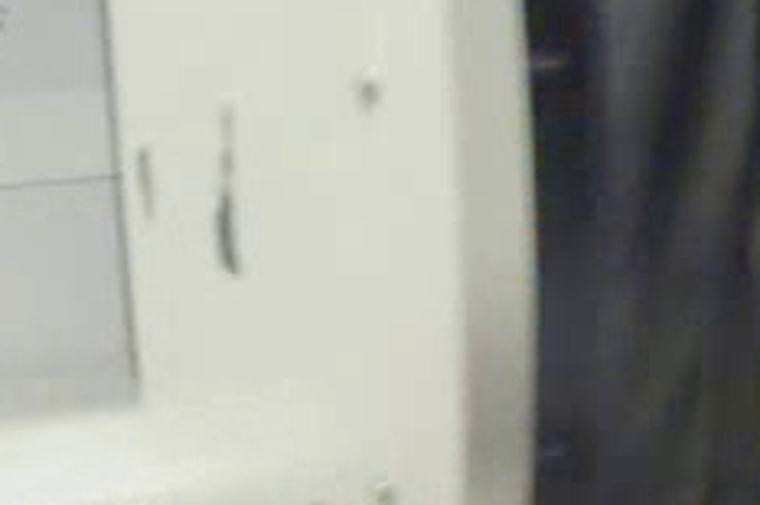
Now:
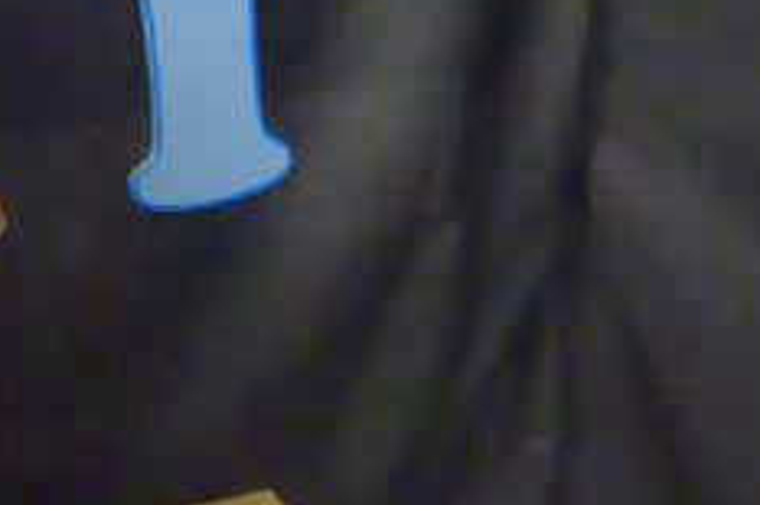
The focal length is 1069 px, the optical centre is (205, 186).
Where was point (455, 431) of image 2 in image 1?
[615, 477]
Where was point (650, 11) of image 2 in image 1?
out of view
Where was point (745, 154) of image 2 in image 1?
out of view
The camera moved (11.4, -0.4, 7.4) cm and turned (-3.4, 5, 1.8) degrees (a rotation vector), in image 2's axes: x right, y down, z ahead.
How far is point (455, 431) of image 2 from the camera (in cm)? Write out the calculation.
Match in image 1: (615, 477)
Lens distortion: too large to triangulate
Depth ~ 112.3 cm
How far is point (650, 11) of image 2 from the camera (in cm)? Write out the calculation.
Match in image 1: out of view, so can't triangulate
Depth ~ 99.1 cm
